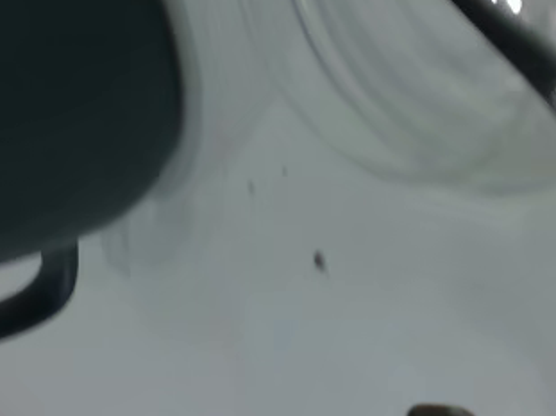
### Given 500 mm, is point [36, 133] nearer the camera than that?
yes

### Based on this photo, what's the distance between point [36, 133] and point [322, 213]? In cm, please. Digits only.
6.5

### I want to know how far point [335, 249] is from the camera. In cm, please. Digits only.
24.1

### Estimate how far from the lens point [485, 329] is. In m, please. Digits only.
0.212

